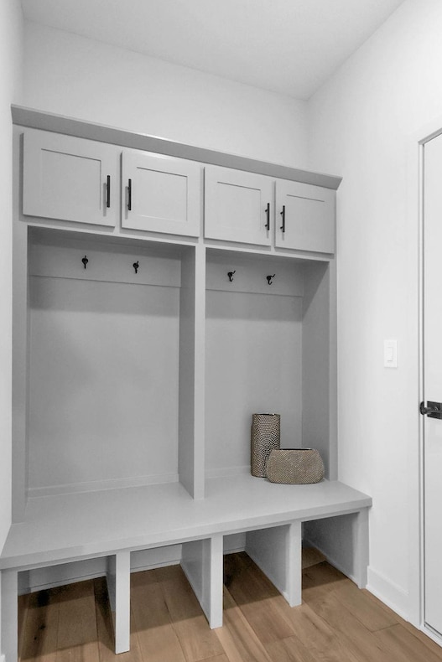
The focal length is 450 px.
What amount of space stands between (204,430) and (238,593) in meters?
0.78

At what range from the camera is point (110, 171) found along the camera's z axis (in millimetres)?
2013

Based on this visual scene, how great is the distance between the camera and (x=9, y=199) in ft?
5.92

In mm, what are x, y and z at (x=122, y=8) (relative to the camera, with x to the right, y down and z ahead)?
(-456, -1505, 2132)

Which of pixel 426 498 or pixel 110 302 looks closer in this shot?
pixel 426 498

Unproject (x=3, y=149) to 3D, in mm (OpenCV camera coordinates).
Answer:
(-785, -657, 1657)

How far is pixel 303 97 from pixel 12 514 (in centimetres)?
275

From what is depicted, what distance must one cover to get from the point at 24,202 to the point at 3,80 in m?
0.44

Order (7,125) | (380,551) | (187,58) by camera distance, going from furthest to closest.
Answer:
(187,58), (380,551), (7,125)

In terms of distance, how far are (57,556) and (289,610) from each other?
104 centimetres

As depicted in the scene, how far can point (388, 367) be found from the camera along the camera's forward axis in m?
2.04

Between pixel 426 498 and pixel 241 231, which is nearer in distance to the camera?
pixel 426 498

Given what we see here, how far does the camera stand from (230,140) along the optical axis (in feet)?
8.51

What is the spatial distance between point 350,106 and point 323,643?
252 cm

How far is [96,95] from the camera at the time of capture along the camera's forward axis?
2.33 metres

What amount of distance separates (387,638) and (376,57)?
260 centimetres

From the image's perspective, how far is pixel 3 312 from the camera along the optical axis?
167 centimetres

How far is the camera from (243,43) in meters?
2.34

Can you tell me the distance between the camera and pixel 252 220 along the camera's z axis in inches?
89.2

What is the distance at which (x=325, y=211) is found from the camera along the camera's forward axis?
2.42 m

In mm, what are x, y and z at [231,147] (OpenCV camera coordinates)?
(60, -1060, 2594)

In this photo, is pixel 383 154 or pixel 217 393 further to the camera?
pixel 217 393

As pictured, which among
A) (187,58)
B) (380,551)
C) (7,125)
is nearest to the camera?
(7,125)
